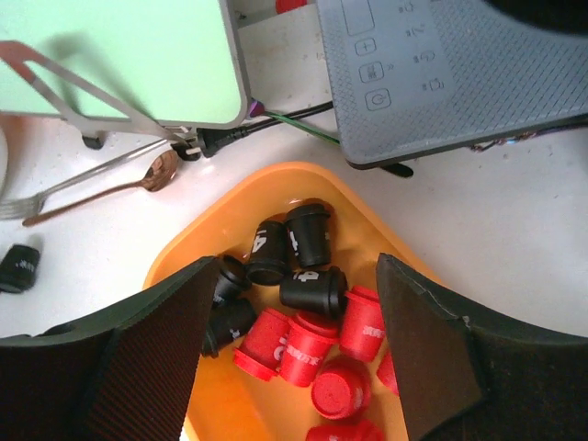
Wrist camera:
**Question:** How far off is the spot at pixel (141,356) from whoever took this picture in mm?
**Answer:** Roughly 80mm.

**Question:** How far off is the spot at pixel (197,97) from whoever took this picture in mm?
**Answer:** Roughly 283mm.

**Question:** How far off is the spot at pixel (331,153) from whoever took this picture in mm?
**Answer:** Roughly 312mm.

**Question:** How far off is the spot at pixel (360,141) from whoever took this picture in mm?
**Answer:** Roughly 252mm.

